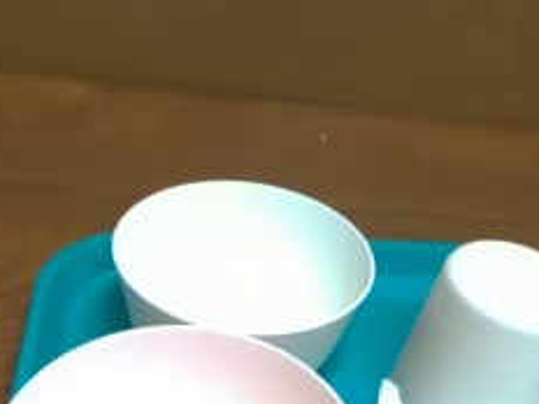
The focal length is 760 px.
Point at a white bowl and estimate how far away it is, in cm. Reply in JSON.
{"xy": [240, 256], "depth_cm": 38.7}
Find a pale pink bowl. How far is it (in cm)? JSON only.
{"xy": [168, 388], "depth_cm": 28.5}
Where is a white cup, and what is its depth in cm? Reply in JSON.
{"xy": [482, 377], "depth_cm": 27.9}
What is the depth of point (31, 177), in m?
0.461
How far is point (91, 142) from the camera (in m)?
0.512
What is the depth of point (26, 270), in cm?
38.3
